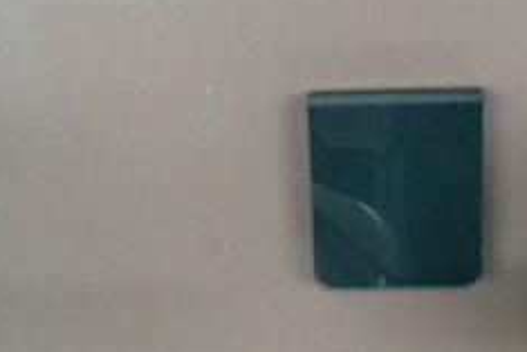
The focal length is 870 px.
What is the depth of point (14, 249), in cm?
38.8
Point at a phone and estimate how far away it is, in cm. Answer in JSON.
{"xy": [395, 187], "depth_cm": 36.1}
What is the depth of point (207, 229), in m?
0.381
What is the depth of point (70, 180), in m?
0.379
